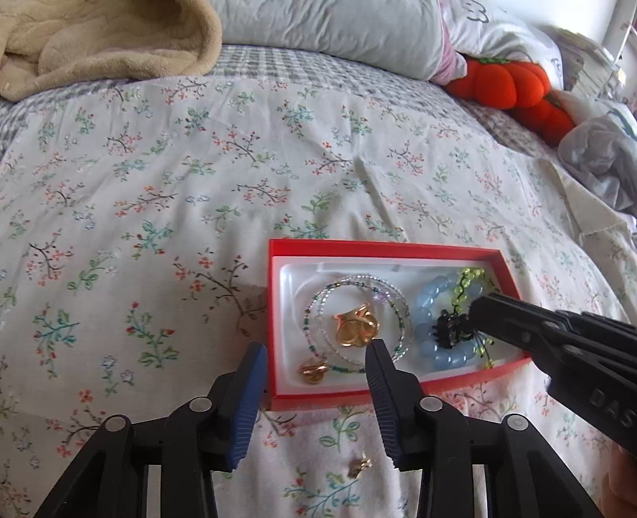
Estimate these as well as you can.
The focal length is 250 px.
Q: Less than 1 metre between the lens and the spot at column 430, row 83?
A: Yes.
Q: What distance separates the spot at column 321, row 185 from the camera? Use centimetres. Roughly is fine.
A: Estimated at 31 centimetres.
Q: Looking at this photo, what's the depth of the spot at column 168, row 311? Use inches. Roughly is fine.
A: I'd say 7 inches.
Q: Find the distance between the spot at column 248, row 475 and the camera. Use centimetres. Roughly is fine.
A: Its depth is about 14 centimetres.
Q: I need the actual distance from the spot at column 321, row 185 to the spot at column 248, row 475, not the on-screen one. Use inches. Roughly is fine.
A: I'd say 11 inches.
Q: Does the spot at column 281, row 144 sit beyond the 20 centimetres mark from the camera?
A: Yes.
